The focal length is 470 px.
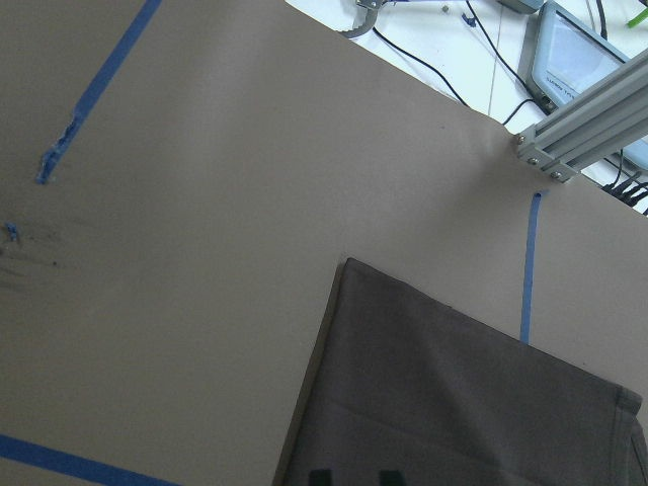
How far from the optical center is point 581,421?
41.2 centimetres

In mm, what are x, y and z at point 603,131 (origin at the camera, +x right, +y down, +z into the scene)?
(256, -105, 430)

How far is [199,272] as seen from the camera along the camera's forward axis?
0.320 metres

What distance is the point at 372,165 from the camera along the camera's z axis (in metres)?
0.412

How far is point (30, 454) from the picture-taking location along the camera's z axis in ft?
0.823

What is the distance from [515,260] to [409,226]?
11.8cm

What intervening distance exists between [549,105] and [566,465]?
524 mm

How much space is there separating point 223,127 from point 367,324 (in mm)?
188

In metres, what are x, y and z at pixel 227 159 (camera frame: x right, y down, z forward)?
(-0.074, -0.065, 0.357)

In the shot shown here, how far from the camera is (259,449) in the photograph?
0.980 ft

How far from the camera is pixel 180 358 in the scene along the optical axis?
297 mm

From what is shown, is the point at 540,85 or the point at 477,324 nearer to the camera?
the point at 477,324

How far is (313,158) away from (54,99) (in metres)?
0.190

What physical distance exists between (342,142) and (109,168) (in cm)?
18.8

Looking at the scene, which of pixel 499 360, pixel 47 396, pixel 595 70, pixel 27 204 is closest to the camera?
pixel 47 396

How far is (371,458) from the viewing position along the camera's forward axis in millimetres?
325

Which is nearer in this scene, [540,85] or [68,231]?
[68,231]

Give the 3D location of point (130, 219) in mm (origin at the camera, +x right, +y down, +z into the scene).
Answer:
(-129, -18, 313)

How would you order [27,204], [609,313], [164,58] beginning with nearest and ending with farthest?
[27,204], [164,58], [609,313]

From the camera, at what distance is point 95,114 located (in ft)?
1.069

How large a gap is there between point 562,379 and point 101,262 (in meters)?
0.389

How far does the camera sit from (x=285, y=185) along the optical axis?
369 millimetres
